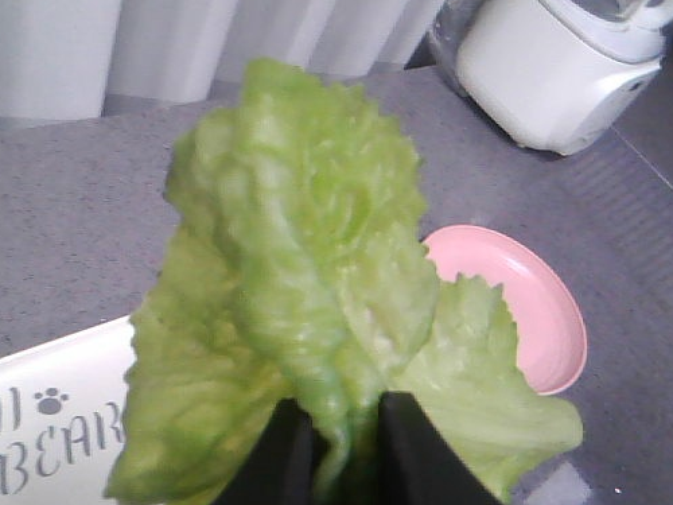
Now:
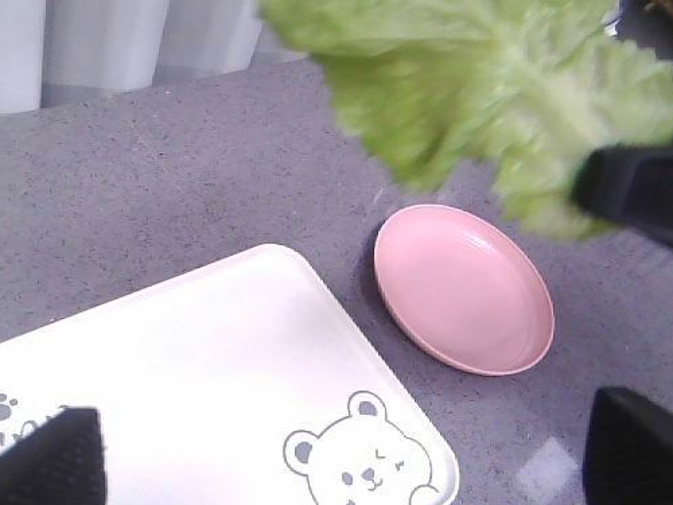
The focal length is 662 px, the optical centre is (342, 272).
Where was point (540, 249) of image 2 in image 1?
[574, 275]
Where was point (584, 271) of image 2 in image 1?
[617, 298]
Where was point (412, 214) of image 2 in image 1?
[450, 233]
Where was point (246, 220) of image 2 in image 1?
hidden
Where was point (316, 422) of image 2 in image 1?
hidden
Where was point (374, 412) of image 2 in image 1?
hidden
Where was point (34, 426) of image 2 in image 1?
[83, 421]
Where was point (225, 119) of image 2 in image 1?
hidden
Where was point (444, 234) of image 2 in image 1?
[481, 255]
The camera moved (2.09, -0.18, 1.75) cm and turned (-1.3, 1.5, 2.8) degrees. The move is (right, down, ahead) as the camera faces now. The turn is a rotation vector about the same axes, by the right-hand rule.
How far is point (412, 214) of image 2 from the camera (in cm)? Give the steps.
Match in image 1: (450, 233)
Lens distortion: small
Corrected for the turn = (450, 233) rotated by (1.3, -1.5, -2.8) degrees = (430, 213)
Shift in x = 430 - 412 = 18 px
Pixels from centre = 430 - 342 = 88 px
Depth = (focal length · move right - pixels from centre · move ahead) / shift = (662 · 2.09 - 88 · 1.75) / 18 = (1383.58 - 154) / 18 = 1229.58 / 18 = 68.3 cm
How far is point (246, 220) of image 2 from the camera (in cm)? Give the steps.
Match in image 1: hidden, so can't triangulate
Estimated depth ≈ 62.2 cm
